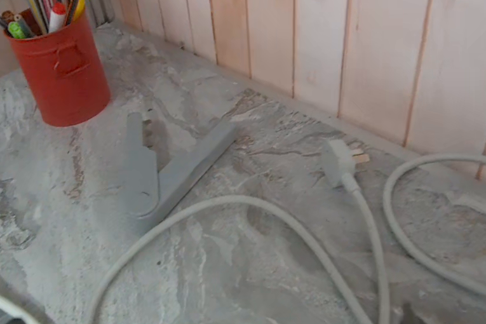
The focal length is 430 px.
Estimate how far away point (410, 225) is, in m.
0.343
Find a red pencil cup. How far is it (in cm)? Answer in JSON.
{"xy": [60, 61], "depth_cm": 47.9}
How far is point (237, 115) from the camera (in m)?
0.487
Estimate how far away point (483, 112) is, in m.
0.370
